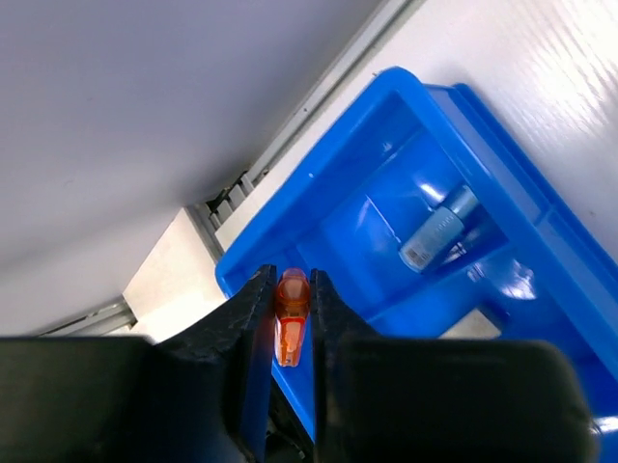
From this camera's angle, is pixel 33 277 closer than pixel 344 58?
No

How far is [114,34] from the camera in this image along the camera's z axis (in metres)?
0.192

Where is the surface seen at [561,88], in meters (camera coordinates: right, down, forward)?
(0.128, -0.075, 0.191)

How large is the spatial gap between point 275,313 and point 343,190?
14.7cm

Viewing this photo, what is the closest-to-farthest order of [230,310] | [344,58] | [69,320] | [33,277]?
1. [230,310]
2. [344,58]
3. [33,277]
4. [69,320]

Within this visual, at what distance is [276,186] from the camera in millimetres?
336

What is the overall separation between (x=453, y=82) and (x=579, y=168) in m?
0.083

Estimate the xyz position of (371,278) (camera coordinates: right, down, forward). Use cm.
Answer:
(4.7, 3.3, 28.9)

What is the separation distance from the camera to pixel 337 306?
103 millimetres

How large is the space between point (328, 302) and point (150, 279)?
0.482 metres

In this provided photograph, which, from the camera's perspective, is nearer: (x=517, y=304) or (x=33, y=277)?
(x=517, y=304)

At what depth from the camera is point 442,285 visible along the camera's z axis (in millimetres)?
253

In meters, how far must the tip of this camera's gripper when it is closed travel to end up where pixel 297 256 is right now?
0.178

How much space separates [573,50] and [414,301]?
0.171 meters

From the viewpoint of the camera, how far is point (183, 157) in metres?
0.332

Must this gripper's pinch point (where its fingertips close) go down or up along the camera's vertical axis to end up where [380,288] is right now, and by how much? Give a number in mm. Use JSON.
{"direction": "down", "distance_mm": 24}

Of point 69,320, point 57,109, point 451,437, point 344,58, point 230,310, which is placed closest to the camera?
point 451,437

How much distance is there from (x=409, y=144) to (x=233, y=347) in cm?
20.4

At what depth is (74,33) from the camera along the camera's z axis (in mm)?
180

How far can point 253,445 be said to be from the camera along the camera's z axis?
8.6 cm

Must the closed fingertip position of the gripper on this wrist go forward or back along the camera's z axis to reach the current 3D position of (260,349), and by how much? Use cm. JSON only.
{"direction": "back", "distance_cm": 5.4}

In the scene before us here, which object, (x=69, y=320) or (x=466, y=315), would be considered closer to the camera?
(x=466, y=315)

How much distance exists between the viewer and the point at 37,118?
21.2 centimetres

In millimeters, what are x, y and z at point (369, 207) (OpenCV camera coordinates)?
(43, -20, 274)

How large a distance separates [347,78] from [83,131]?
18.5 cm

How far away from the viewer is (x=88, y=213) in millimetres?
331

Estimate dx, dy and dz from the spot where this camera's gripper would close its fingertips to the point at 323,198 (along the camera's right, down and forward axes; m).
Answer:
(0.016, -0.041, 0.101)
